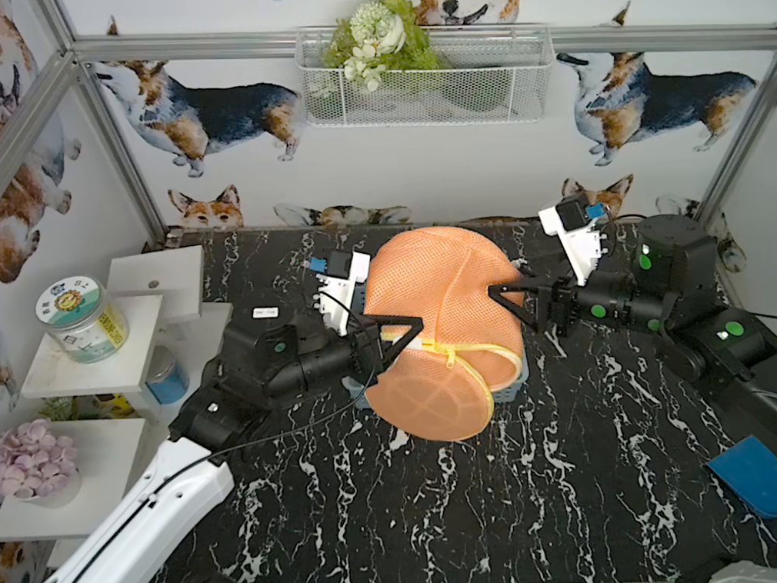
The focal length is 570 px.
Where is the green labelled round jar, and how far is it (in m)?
(87, 324), 0.708 m
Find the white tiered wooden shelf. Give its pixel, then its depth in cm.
(91, 442), 79.0 cm
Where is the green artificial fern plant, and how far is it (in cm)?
(378, 34), 80.3 cm
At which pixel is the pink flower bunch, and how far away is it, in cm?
(28, 460), 64.3 cm
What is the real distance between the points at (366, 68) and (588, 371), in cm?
63.0
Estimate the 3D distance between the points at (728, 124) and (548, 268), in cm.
43.2
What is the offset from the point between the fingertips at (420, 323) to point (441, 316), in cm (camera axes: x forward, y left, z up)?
0.1, -2.5, 0.8
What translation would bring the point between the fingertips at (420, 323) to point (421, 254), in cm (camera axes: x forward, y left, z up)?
-3.3, 0.0, 8.0
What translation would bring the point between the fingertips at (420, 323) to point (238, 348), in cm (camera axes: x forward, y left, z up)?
-15.8, 16.7, -1.0
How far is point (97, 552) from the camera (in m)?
0.439
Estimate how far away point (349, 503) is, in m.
0.870
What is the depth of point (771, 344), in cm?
51.7
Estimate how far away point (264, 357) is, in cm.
53.4
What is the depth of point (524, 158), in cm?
115.0
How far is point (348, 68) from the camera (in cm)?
83.0
